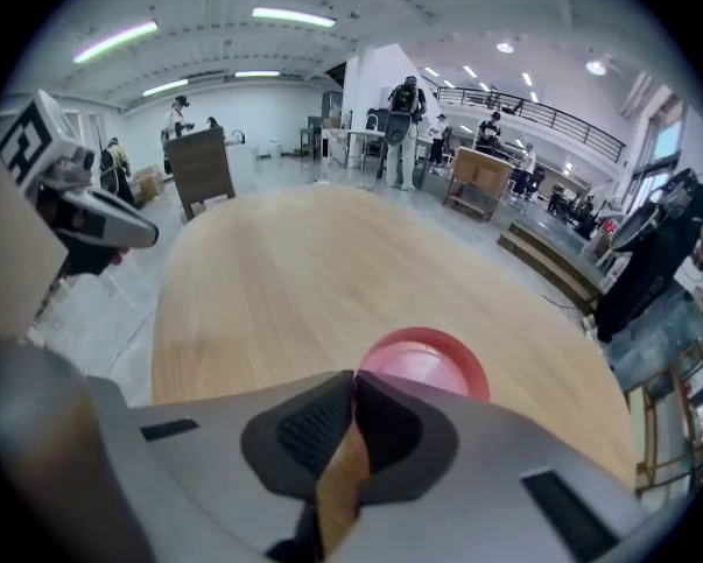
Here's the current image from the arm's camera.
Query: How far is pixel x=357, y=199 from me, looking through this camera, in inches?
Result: 16.8 inches
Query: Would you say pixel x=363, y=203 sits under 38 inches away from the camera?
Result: yes
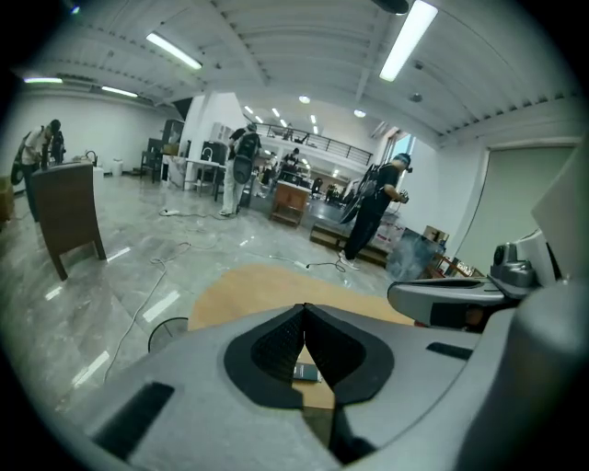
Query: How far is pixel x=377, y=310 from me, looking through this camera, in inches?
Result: 21.2 inches
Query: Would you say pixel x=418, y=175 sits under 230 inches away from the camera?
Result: yes
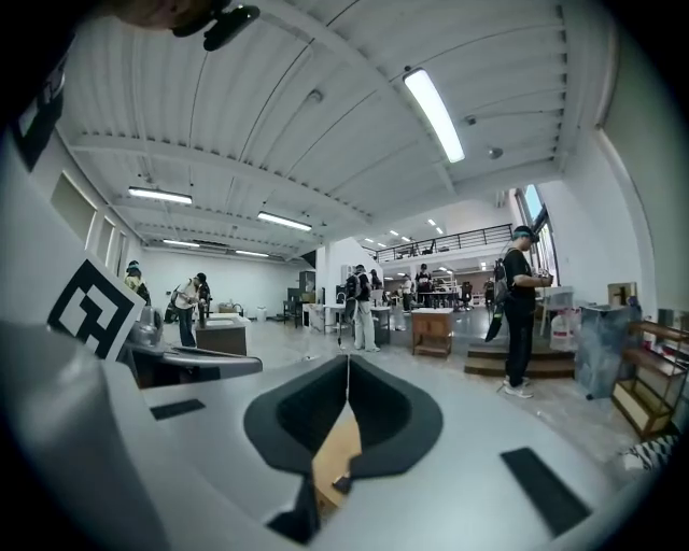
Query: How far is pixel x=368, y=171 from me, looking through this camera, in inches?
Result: 85.4 inches
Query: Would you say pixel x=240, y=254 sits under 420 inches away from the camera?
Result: yes
